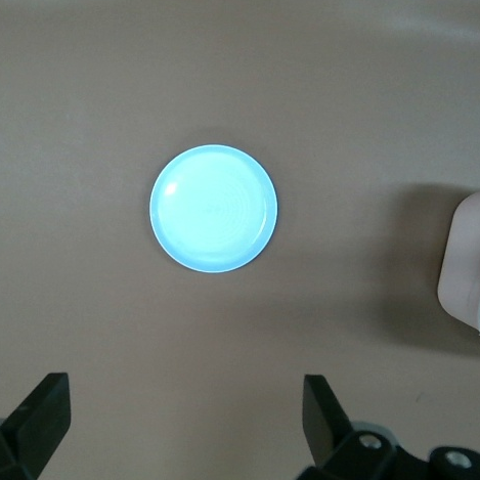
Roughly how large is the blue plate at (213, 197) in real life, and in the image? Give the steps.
Physical span: about 18.5 cm
Edge pixels: (213, 145), (213, 271)
Span in the image = 271 - 145 = 126 px
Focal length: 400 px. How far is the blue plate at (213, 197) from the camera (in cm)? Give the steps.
Depth = focal length * physical span / span in the image = 400 * 18.5 / 126 = 58.7 cm
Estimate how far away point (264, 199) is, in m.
0.588
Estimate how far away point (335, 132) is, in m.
0.594
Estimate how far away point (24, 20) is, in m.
0.568
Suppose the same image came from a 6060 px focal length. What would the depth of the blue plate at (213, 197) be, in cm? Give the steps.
Depth = focal length * physical span / span in the image = 6060 * 18.5 / 126 = 889.8 cm
